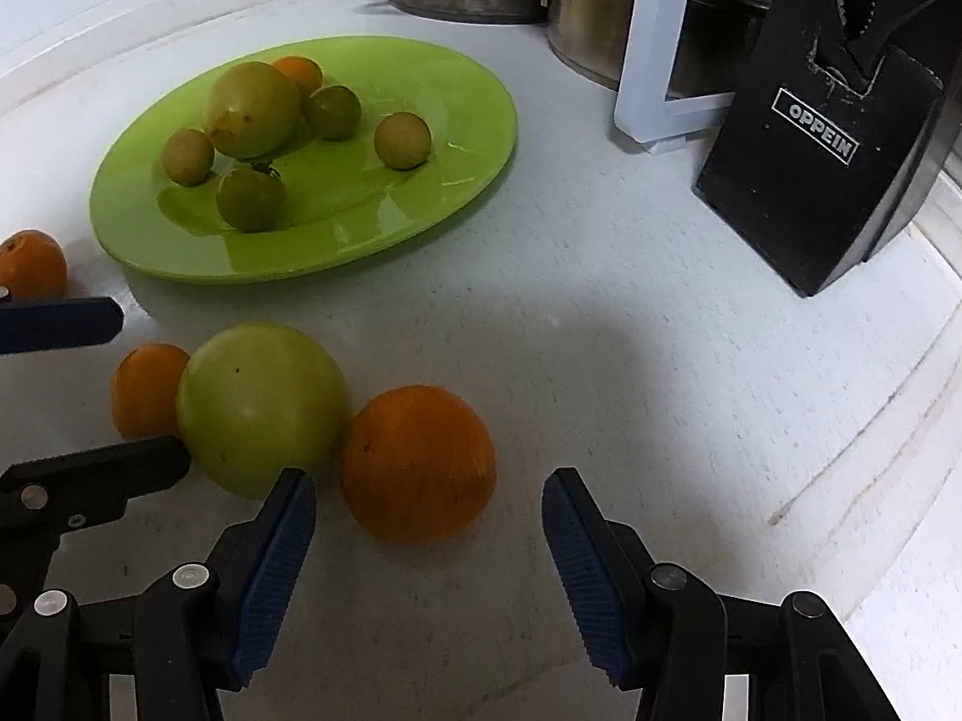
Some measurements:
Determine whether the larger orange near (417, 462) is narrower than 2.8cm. No
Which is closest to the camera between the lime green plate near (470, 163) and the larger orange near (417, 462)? The larger orange
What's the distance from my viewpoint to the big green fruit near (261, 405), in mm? 116mm
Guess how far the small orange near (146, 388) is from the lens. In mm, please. 136mm
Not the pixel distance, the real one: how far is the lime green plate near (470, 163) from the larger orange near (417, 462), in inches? 5.5in
